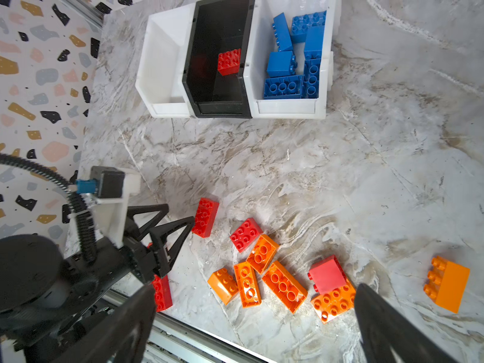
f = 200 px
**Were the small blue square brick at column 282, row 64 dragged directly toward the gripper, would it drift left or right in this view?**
Left.

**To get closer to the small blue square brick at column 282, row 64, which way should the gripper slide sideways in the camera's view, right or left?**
Right.

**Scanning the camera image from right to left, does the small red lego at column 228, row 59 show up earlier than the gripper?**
No.

